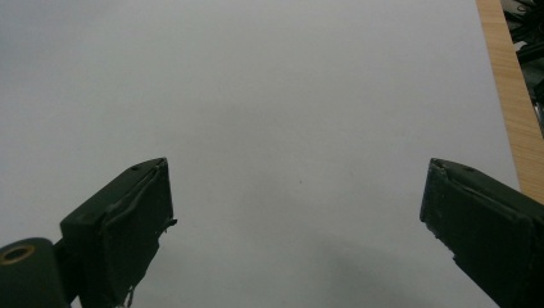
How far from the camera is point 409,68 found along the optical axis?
20.3cm

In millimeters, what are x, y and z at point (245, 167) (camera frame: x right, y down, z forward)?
(-14, 7, 152)

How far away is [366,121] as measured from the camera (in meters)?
0.174

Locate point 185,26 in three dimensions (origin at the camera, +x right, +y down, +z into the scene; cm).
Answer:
(-6.8, -10.2, 22.0)

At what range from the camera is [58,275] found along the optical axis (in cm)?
5.2

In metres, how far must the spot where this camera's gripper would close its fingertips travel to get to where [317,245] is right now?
0.041

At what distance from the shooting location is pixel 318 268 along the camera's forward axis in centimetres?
12.5

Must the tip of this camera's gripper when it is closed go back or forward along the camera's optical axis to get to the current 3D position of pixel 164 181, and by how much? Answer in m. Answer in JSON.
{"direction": "back", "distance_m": 0.027}

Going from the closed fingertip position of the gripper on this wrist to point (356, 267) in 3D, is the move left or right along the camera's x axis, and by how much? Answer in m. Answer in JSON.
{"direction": "right", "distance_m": 0.030}

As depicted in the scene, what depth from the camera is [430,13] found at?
0.803 feet

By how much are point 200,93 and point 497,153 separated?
18.5 centimetres

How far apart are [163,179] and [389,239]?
4.25 inches

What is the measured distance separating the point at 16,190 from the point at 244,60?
15.1cm

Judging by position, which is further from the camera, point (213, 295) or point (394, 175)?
point (394, 175)

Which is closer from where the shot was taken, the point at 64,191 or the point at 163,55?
the point at 64,191

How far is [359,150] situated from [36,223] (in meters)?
0.169

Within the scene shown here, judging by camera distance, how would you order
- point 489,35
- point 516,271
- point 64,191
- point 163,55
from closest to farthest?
point 516,271 → point 64,191 → point 163,55 → point 489,35

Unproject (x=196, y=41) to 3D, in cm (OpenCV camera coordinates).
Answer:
(-5.6, -8.5, 20.9)

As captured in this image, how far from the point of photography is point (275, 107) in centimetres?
17.7

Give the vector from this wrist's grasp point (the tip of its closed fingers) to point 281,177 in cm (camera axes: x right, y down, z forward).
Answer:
(-0.3, 0.4, 3.7)

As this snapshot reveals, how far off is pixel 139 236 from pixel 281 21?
0.210 m

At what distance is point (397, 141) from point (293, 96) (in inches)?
2.75

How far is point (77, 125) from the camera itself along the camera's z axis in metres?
0.162

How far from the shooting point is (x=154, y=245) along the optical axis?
3.11 inches

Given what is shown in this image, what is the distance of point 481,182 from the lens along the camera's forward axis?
0.238ft

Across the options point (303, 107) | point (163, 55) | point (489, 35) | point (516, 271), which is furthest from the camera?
point (489, 35)

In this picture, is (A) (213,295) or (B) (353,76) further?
(B) (353,76)
